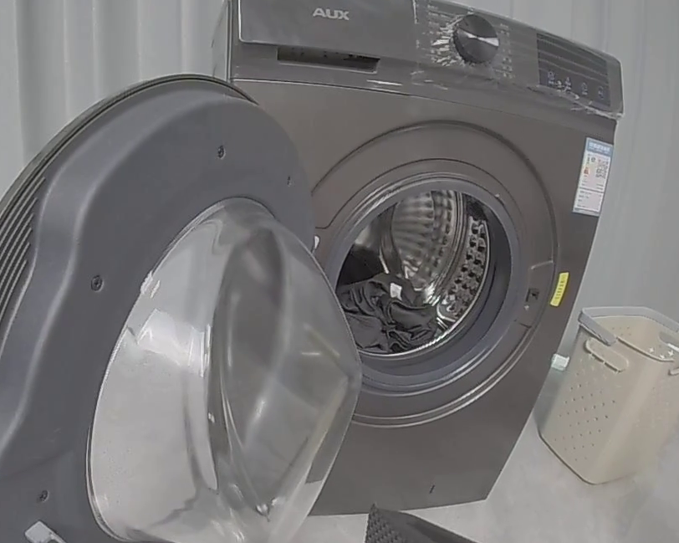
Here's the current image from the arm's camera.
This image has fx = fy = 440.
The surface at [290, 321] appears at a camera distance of 32 cm.
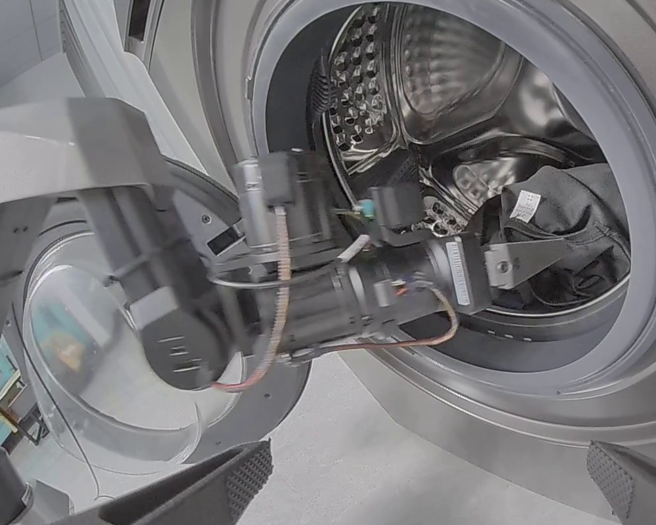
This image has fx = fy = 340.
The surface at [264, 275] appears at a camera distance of 21 cm.
